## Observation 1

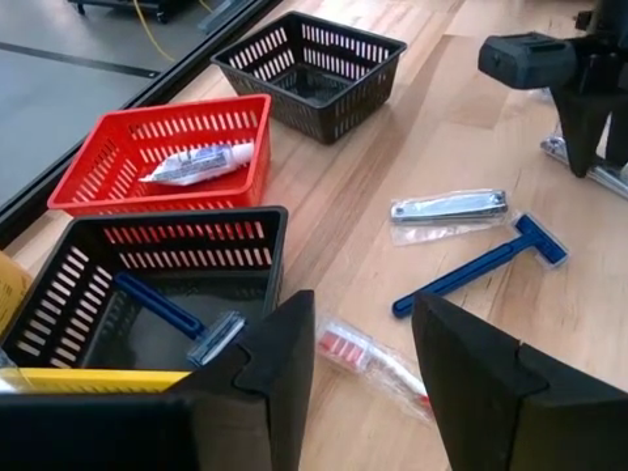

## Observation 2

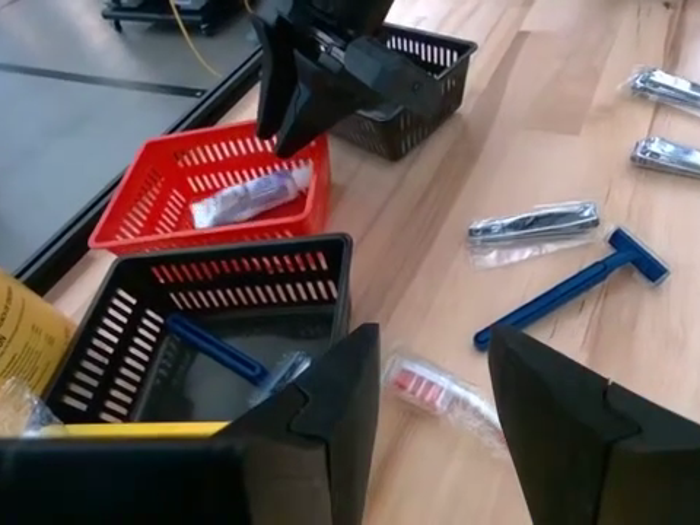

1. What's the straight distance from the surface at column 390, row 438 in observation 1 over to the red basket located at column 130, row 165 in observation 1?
about 31.2 cm
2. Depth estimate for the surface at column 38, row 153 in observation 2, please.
about 242.6 cm
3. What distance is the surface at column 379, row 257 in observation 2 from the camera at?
about 32.2 cm
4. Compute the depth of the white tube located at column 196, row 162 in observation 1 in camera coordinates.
about 35.6 cm
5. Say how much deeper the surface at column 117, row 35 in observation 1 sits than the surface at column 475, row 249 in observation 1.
about 245.4 cm
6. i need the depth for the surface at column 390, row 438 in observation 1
about 22.2 cm
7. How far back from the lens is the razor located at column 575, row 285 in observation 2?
about 25.2 cm
